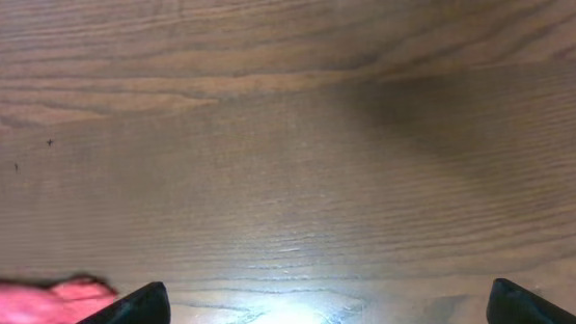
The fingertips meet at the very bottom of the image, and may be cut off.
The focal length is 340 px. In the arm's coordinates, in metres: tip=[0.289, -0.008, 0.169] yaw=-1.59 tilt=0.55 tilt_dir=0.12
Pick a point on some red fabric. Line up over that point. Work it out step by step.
Red fabric: at (36, 311)
Spot straight below the gripper: (345, 254)
Offset right in the image ≈ -0.269 m
Offset up in the image ≈ -0.052 m
Image right, in the arm's axes = (cos(yaw), sin(yaw)) = (cos(-1.59), sin(-1.59)) = (-0.019, -1.000)
Image up, in the arm's axes = (-sin(yaw), cos(yaw)) = (1.000, -0.019)
Move = offset right * image right + offset up * image up = -0.269 * (-0.019, -1.000) + (-0.052) * (1.000, -0.019) = (-0.047, 0.270) m
Goal = tip + move = (0.289, -0.008) + (-0.047, 0.270) = (0.242, 0.262) m
Distance to move = sqrt((-0.047)^2 + 0.270^2) = 0.274 m
Lined up before moving (within 0.02 m)? 0.274 >= 0.02, so no
